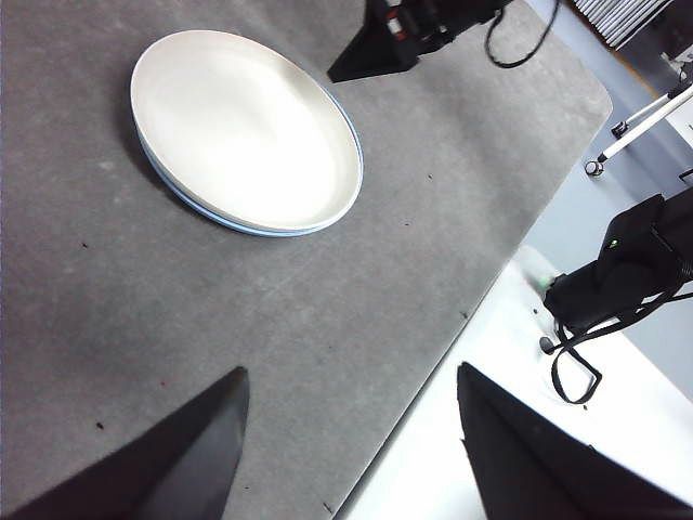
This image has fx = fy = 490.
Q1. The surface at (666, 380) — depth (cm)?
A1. That's 58.8 cm.

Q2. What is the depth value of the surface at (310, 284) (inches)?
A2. 16.3 in or so.

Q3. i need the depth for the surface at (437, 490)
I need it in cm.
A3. Depth: 38.9 cm.

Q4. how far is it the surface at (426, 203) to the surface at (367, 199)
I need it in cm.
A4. 7.3 cm or so.

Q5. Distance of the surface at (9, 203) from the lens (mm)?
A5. That's 329 mm.

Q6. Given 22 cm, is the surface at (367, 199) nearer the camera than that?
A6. No

